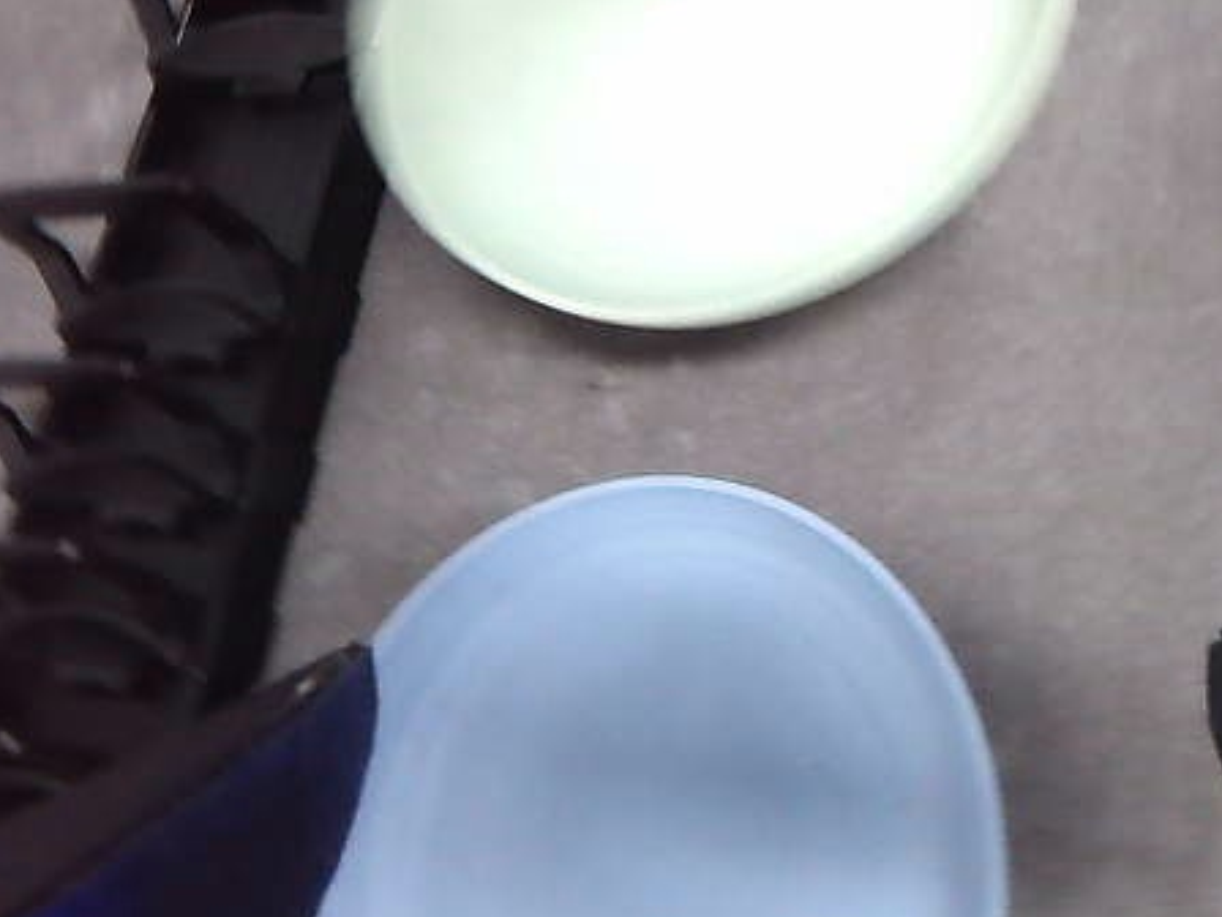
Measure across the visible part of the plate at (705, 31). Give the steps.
True size ≈ 24.2 cm
Edges: (353, 49), (1059, 49)
Size in pixels = 1059 − 353 = 706 px
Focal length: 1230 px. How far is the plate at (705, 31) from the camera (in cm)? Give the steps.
Depth = focal length × true size ÷ size in pixels = 1230 × 24.2 ÷ 706 = 42.2 cm
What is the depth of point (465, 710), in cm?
37.5
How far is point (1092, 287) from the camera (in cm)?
35.2
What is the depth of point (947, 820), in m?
0.31
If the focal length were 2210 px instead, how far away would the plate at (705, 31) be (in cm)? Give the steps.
Depth = focal length × true size ÷ size in pixels = 2210 × 24.2 ÷ 706 = 75.8 cm
